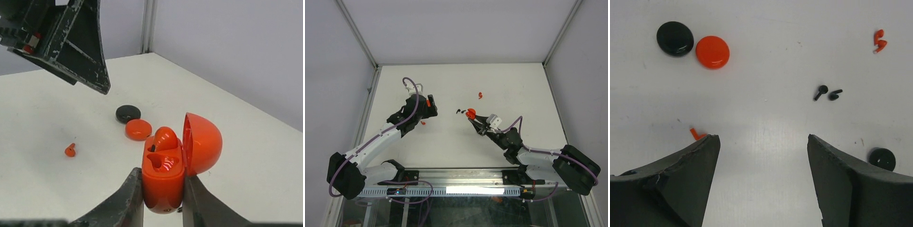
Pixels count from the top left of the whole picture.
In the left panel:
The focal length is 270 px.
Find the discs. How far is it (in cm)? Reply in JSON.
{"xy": [138, 128], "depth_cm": 48.4}
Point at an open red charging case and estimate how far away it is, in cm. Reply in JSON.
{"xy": [164, 175], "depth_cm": 11.8}
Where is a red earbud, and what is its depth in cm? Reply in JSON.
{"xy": [167, 139], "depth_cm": 13.8}
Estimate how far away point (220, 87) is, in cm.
76.6
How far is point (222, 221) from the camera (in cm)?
7.7
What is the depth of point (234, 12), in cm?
66.3
